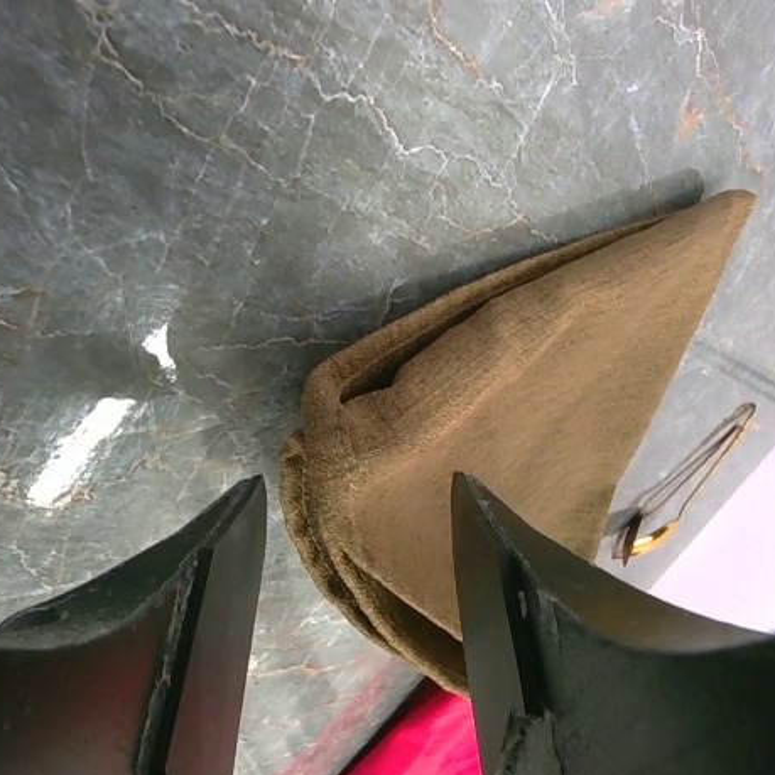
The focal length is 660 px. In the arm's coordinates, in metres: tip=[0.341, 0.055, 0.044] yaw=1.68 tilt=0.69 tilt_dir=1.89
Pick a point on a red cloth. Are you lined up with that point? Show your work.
Red cloth: pixel (424, 764)
Spot straight below the gripper: (323, 459)
Error right in the image ≈ 0.070 m
Error up in the image ≈ -0.355 m
Image right, in the arm's axes = (cos(yaw), sin(yaw)) = (cos(1.68), sin(1.68)) = (-0.109, 0.994)
Image up, in the arm's axes = (-sin(yaw), cos(yaw)) = (-0.994, -0.109)
Move = error right × image right + error up × image up = 0.070 × (-0.109, 0.994) + (-0.355) × (-0.994, -0.109) = (0.345, 0.108) m
New position = tip + move = (0.341, 0.055) + (0.345, 0.108) = (0.686, 0.163) m
Distance to move = √(0.345² + 0.108²) = 0.362 m
Lined up (within 0.02 m)? 0.362 ≥ 0.02, so no
